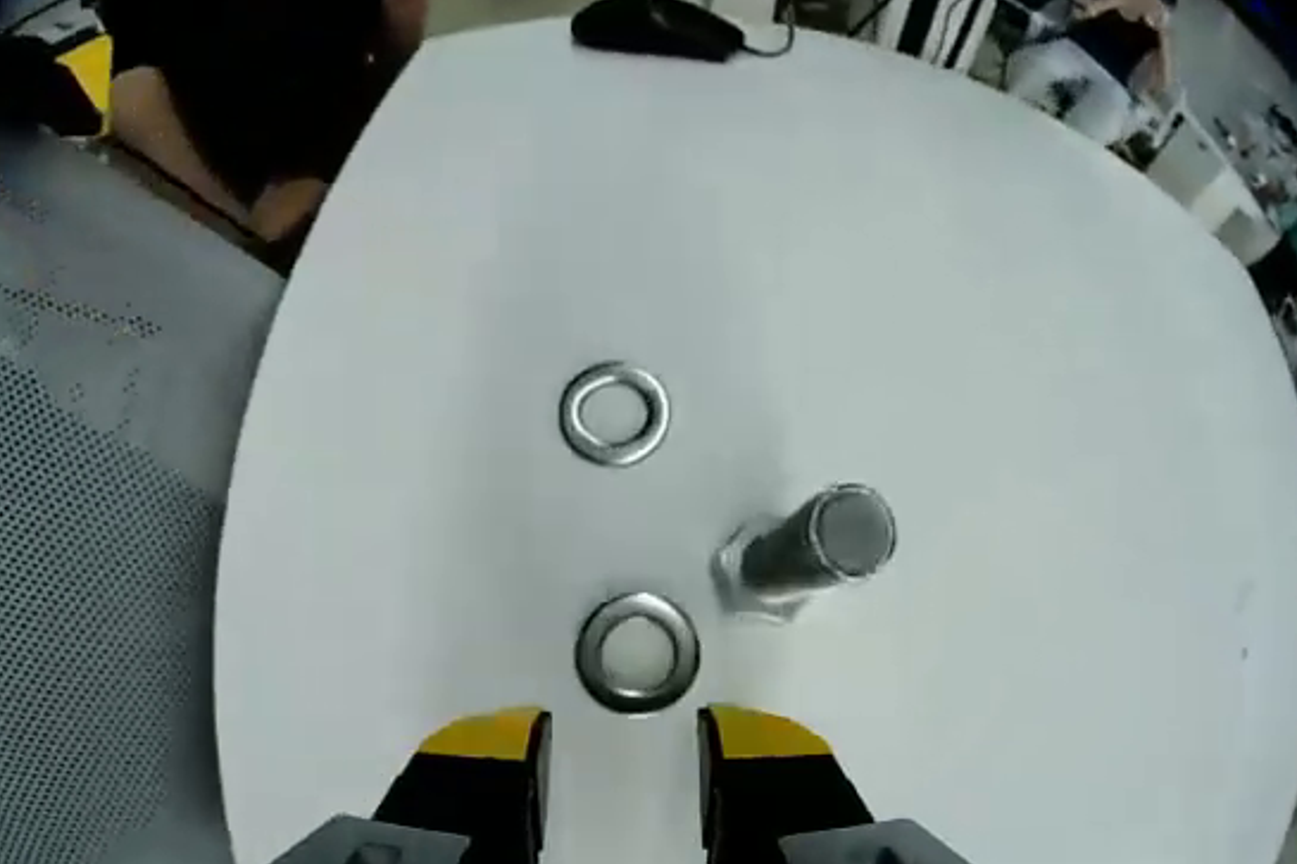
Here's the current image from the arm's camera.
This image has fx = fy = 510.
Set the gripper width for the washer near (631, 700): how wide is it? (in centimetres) About 3.6 centimeters.
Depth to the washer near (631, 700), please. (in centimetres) About 13.7 centimeters.
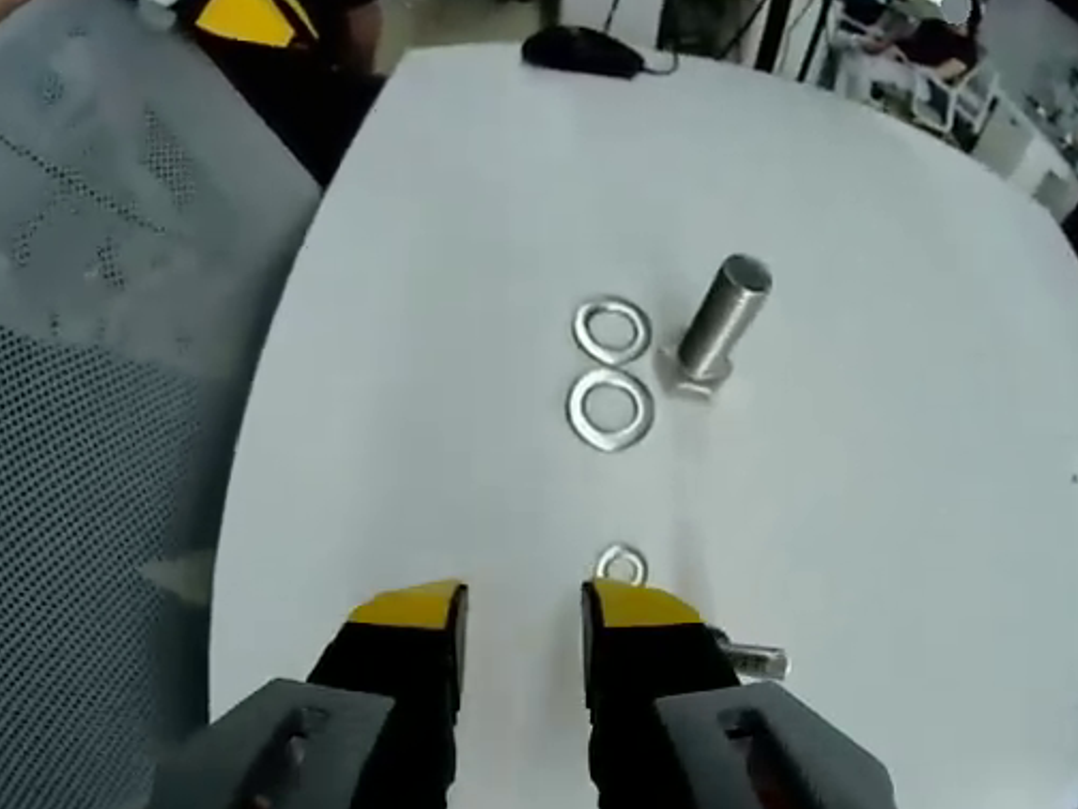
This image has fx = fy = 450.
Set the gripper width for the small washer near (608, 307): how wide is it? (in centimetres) About 3.5 centimeters.
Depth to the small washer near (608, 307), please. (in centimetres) About 20.7 centimeters.
